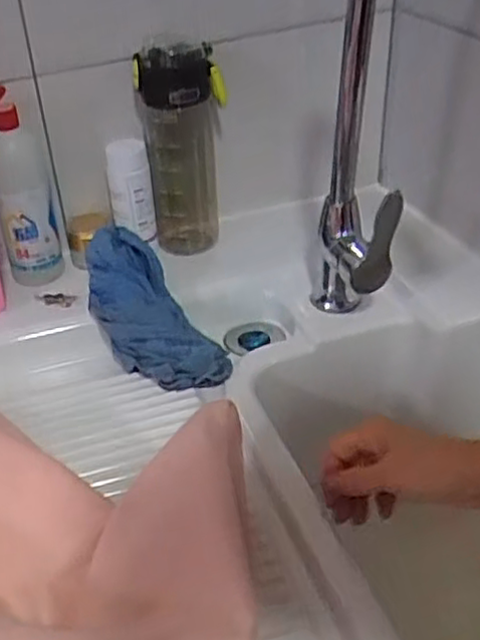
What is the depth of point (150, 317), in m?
0.670
